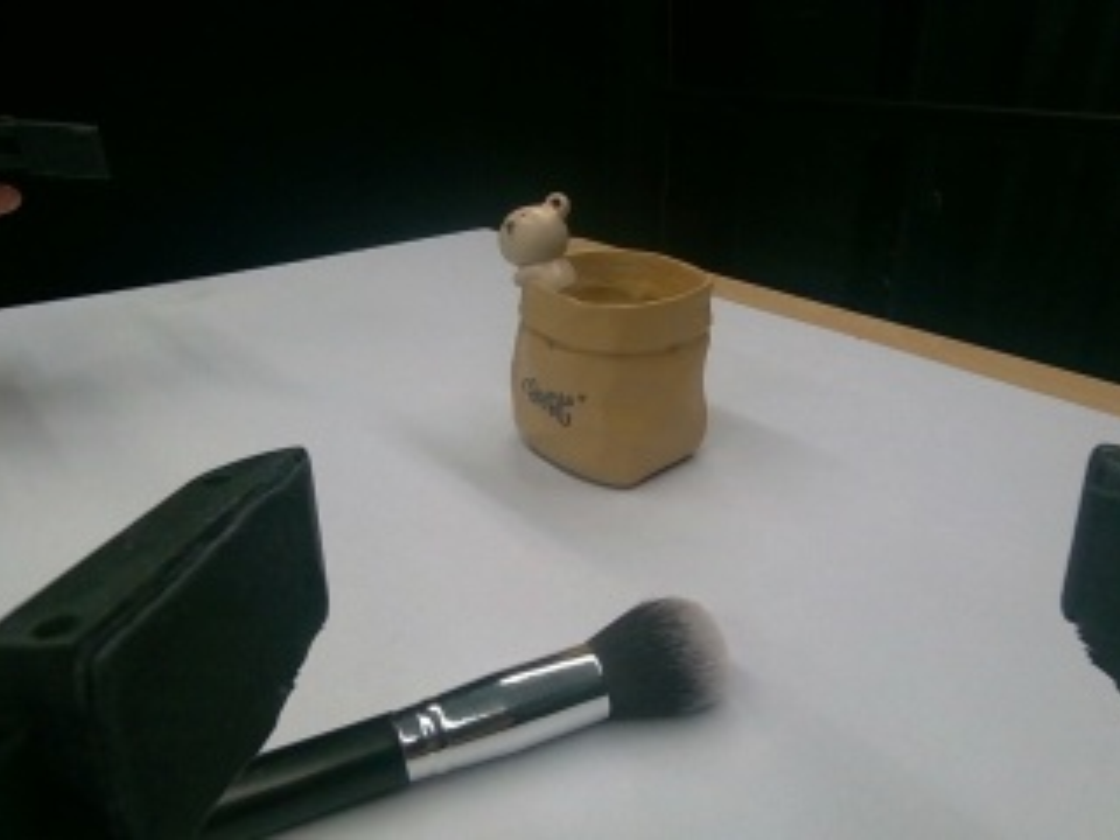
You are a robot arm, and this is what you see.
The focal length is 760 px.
Can you estimate how wide the cup actually is, in m? Tell me briefly.
Answer: It's about 0.078 metres across.
need distance the cup seen at column 610, row 362 to the brush seen at column 491, row 712
Use m. Tell me briefly.
Answer: Straight line: 0.137 metres.
